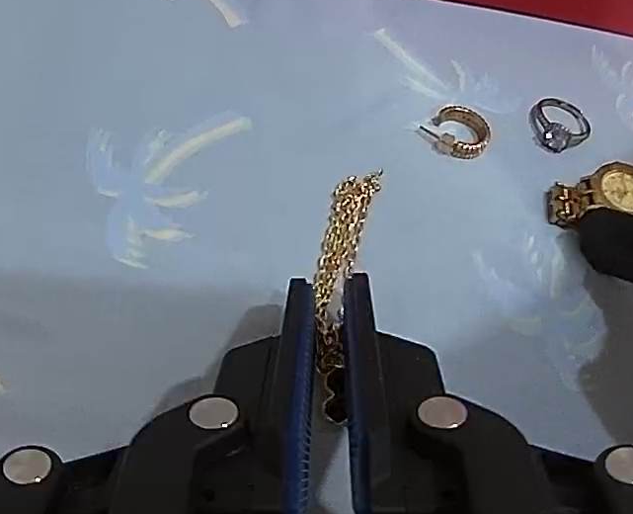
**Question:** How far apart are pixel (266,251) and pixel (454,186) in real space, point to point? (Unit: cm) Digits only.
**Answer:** 5.7

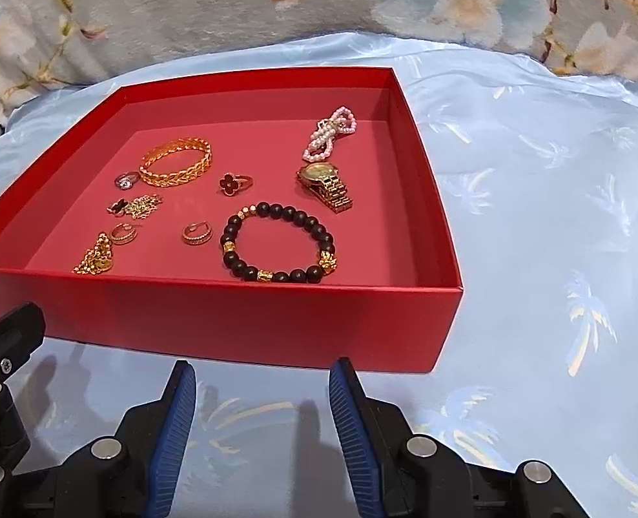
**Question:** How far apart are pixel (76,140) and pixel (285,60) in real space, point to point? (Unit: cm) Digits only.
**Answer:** 23.9

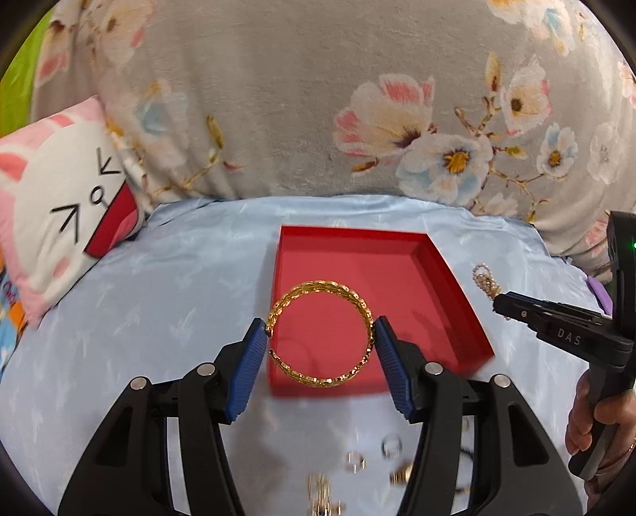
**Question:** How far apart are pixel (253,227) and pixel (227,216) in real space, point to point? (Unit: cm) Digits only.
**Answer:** 6.1

